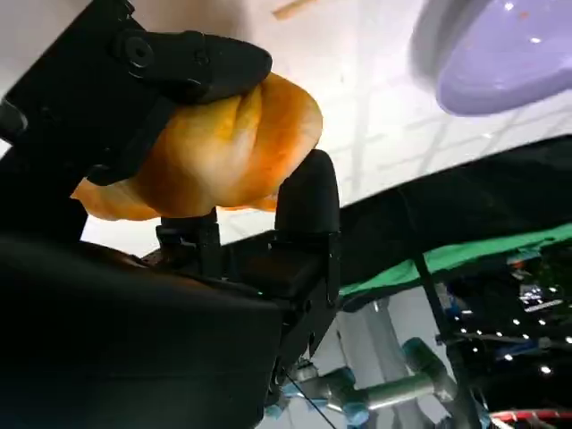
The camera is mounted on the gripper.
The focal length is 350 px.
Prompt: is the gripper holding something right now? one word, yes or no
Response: Yes

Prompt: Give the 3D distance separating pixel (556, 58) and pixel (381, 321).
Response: 143.9 centimeters

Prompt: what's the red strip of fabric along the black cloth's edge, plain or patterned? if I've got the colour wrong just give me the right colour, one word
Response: Green

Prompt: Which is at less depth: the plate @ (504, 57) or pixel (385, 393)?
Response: the plate @ (504, 57)

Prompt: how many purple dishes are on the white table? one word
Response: One

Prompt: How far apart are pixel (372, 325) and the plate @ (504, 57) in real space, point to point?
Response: 150.1 centimeters

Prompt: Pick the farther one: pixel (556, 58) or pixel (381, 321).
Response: pixel (381, 321)

